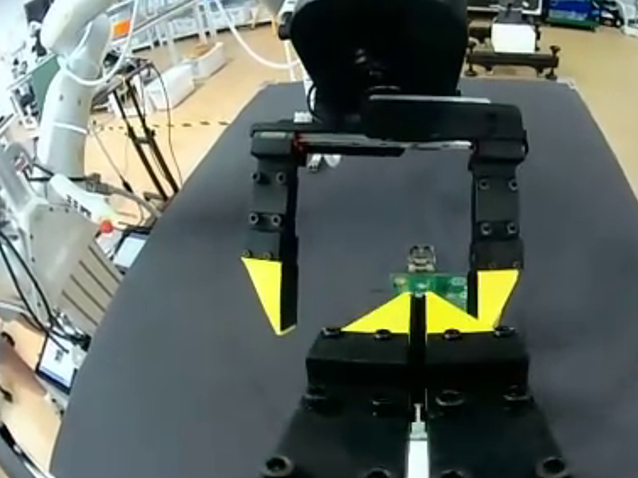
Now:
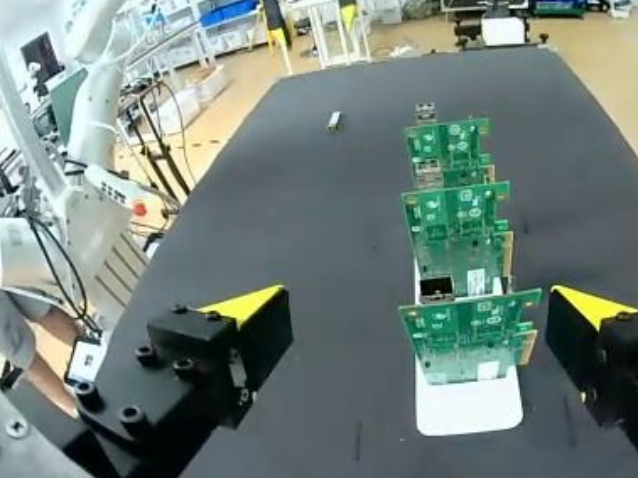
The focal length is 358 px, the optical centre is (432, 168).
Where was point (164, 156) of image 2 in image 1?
[148, 140]
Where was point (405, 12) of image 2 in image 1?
hidden
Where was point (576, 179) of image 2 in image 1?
[585, 278]
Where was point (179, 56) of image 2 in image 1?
[181, 27]
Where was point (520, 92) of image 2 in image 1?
[532, 143]
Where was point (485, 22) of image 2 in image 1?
[496, 26]
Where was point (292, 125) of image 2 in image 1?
hidden
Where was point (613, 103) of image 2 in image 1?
[618, 128]
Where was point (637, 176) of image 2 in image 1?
out of view
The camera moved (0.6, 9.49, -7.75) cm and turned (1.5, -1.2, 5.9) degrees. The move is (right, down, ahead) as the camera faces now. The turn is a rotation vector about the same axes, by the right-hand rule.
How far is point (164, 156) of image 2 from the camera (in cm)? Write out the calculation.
Match in image 1: (148, 140)
Lens distortion: too large to triangulate
Depth ~ 132.3 cm
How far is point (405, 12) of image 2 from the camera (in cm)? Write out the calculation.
Match in image 1: hidden, so can't triangulate
Depth ~ 355.5 cm
